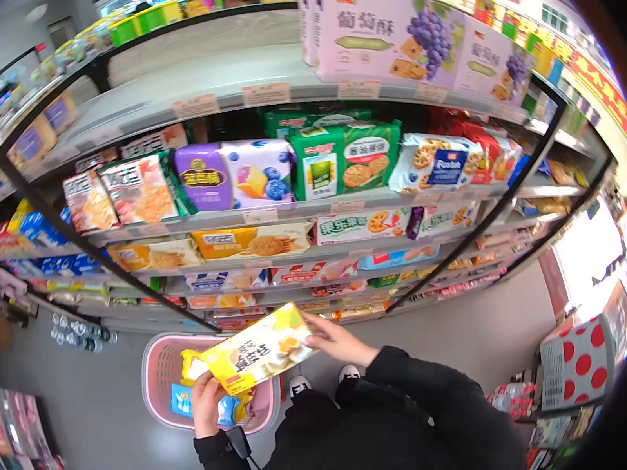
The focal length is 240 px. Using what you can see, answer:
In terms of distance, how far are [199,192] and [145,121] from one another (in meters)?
0.138

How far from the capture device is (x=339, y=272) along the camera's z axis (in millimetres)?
651

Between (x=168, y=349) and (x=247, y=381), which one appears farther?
(x=168, y=349)

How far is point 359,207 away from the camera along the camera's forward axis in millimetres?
381

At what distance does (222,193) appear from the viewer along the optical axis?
0.331 metres

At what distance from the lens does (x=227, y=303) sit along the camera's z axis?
2.492ft

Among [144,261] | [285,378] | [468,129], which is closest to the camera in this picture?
[468,129]

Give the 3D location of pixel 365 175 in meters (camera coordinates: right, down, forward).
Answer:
(0.082, -0.091, 0.361)

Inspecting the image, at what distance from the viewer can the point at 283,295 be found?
2.713 feet

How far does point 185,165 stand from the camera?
296mm

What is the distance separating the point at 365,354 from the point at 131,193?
45.9 cm

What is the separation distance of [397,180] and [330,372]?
45.38 inches

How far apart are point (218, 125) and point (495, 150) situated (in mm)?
577

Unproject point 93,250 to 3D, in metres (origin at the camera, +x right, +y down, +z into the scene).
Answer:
(-0.477, 0.039, 0.362)

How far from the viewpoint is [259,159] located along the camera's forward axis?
0.297 m

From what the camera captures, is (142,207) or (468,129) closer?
(142,207)

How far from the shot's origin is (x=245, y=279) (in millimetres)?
609

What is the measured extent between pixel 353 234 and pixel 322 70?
0.348m

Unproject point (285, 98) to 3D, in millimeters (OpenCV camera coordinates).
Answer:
(-29, -164, 255)

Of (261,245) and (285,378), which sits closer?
(261,245)

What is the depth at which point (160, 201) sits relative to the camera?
0.303m

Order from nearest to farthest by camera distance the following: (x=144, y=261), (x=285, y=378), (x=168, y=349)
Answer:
1. (x=144, y=261)
2. (x=168, y=349)
3. (x=285, y=378)

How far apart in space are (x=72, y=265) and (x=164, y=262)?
36.2cm
